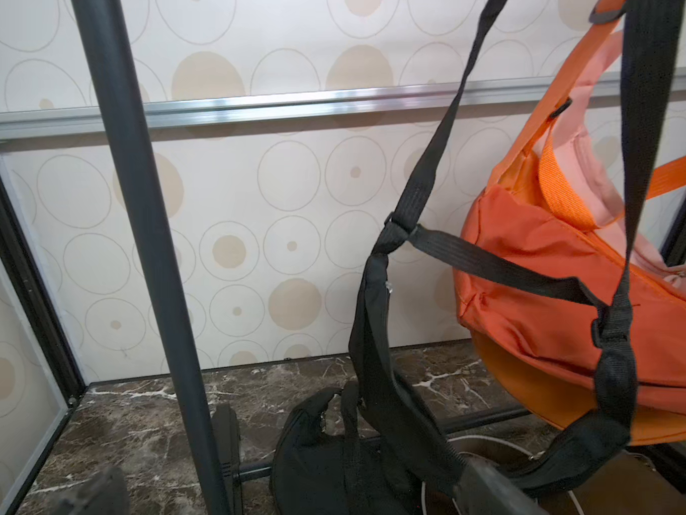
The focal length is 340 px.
Input: my fingertips and the orange bag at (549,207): how far apart?
Output: Approx. 35.5 cm.
Input: How far would the fingers have to move in a straight line to touch the black strap at (596,437)?
Output: Approx. 27.6 cm.
